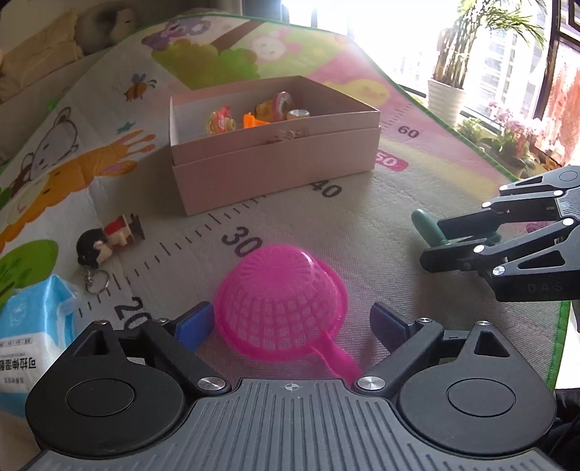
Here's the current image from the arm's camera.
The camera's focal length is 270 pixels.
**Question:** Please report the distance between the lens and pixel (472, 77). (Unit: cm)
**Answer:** 130.5

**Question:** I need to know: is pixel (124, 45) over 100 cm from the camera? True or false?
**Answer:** False

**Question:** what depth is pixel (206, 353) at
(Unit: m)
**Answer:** 0.137

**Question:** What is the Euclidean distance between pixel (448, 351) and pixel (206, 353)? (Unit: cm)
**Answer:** 12.1

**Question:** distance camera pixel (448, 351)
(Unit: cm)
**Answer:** 8.2

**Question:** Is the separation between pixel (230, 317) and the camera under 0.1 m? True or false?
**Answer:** False

